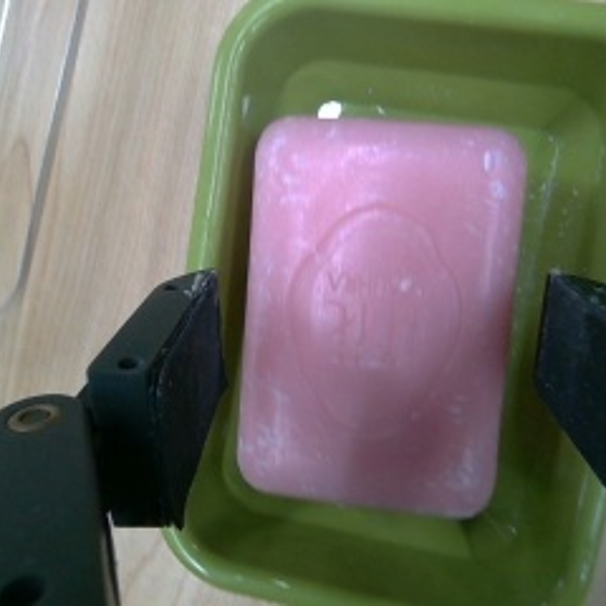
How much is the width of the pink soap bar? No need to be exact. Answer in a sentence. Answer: To fit around the pink soap bar, the fingers should spread 0.04 m.
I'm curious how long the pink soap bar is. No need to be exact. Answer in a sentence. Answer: The maximum extent of the pink soap bar is roughly 0.06 m.
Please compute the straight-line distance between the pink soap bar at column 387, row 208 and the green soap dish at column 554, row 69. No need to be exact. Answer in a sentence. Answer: From the pink soap bar at column 387, row 208 to the green soap dish at column 554, row 69 it is 0.05 m.
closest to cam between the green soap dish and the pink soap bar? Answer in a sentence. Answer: Of the green soap dish and the pink soap bar, the lower depth value goes to the pink soap bar.
